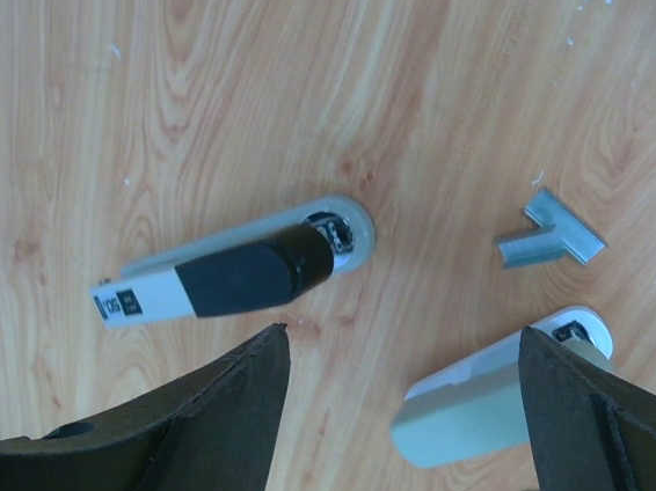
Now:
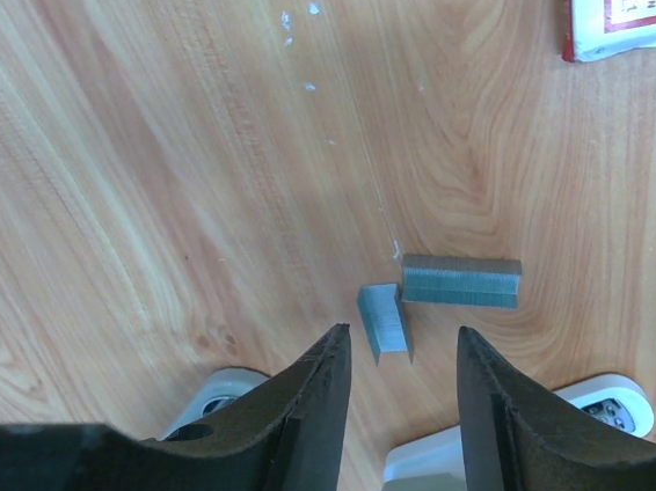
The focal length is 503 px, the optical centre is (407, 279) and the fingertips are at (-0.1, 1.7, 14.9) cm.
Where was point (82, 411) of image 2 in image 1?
[196, 168]
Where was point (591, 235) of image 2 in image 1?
out of view
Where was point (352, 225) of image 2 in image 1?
[524, 144]
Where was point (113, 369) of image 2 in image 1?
[256, 148]
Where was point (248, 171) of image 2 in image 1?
[488, 68]
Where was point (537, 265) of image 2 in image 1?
[617, 243]
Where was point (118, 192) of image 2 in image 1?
[390, 26]
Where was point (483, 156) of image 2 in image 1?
[637, 148]
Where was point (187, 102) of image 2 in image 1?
[489, 1]
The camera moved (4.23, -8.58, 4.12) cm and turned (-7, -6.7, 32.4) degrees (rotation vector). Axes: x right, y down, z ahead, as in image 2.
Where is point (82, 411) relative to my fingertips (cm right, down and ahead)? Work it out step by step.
In image 1: (196, 168)
Lens distortion: small
Corrected for the turn = (196, 168) rotated by (7, 6.7, -32.4) degrees = (214, 225)
Disparity in y = 225 - 411 = -186 px
Pixels from centre = 225 - 279 = -54 px
Depth = (focal length · move down - pixels from centre · move ahead) / disparity = (503 · (-8.58) - (-54) · 4.12) / (-186) = (-4315.74 - (-222.48)) / (-186) = -4093.26 / (-186) = 22.0 cm
Right of the camera ≈ -14.4 cm
Down from the camera ≈ 5.9 cm
From the fingertips = (right, down, depth) - fingertips = (-14.4, 5.9, 22.0) - (-0.1, 1.7, 14.9) = (-14.3, 4.2, 7.1) cm
Between the fingers? no
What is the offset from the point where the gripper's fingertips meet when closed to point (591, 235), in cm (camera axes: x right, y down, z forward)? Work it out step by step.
In image 1: out of view, so can't triangulate
Depth by eye ≈ 14.3 cm
Right of the camera = (x - centre x) · depth / focal length = (591 - 407) · 14.3 / 503 = 5.2 cm
Down from the camera = (y - centre y) · depth / focal length = (235 - 279) · 14.3 / 503 = -1.3 cm
From the fingertips = (right, down, depth) - fingertips = (5.2, -1.3, 14.3) - (-0.1, 1.7, 14.9) = (5.3, -3.0, -0.6) cm
Between the fingers? no
